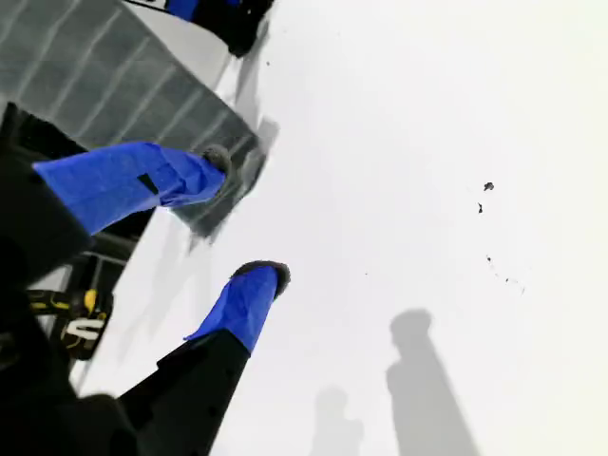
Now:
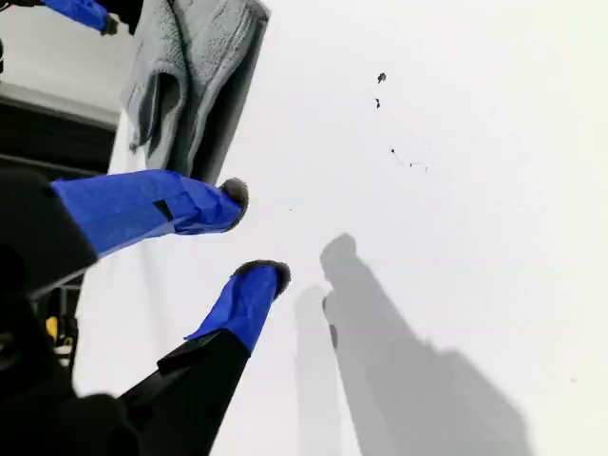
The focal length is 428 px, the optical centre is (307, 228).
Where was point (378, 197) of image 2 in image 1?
[464, 297]
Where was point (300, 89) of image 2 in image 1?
[401, 167]
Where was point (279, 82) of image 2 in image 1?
[380, 152]
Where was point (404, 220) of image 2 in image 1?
[487, 329]
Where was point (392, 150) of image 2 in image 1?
[489, 258]
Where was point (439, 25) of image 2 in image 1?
[559, 159]
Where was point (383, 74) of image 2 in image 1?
[490, 184]
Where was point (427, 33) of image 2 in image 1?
[545, 163]
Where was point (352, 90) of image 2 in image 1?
[456, 187]
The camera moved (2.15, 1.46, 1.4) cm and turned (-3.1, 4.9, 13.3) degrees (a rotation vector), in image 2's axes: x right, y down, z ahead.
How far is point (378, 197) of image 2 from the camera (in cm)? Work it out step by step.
In image 1: (464, 297)
Lens distortion: small
With the camera's turn undone = (464, 297) rotated by (3.1, -4.9, -13.3) degrees = (432, 240)
Parallax in x = 432 - 378 = 54 px
Pixels from centre = 432 - 307 = 125 px
Depth = (focal length * move right - pixels from centre * move ahead) / parallax = (428 * 2.15 - 125 * 1.4) / 54 = (920.2 - 175) / 54 = 745.2 / 54 = 13.8 cm
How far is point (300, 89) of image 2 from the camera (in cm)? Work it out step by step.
In image 1: (401, 167)
Lens distortion: small
With the camera's turn undone = (401, 167) rotated by (3.1, -4.9, -13.3) degrees = (345, 129)
Parallax in x = 345 - 300 = 45 px
Pixels from centre = 345 - 307 = 38 px
Depth = (focal length * move right - pixels from centre * move ahead) / parallax = (428 * 2.15 - 38 * 1.4) / 45 = (920.2 - 53.2) / 45 = 867 / 45 = 19.3 cm
